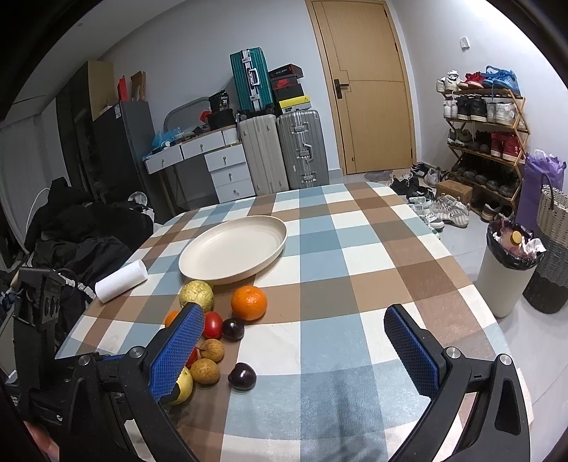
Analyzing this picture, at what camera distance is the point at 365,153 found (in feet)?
7.055

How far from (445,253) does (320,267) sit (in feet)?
0.635

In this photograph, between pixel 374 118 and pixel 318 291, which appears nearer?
pixel 318 291

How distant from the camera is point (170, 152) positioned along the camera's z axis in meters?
1.566

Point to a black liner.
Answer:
(508, 263)

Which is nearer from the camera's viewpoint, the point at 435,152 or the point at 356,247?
the point at 356,247

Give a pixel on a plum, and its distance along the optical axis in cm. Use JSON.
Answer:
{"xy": [242, 376], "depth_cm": 16.3}

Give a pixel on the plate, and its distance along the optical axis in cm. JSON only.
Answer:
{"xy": [234, 252], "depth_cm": 37.5}

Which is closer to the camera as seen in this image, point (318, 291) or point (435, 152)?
point (318, 291)

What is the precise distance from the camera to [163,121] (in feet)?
5.862

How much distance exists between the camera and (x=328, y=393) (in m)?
0.153

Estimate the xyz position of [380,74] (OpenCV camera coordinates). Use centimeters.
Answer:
(91.5, -183.0, 164.6)

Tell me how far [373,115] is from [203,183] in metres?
1.995

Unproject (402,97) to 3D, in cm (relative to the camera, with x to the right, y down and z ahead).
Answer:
(119.5, -164.6, 177.6)

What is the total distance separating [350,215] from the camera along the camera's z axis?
1.400ft

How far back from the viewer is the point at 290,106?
1.558 m

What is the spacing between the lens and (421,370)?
6.5 cm

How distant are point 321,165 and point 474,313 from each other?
171.4 cm

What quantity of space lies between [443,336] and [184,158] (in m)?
2.013

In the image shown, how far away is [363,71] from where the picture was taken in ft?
5.408
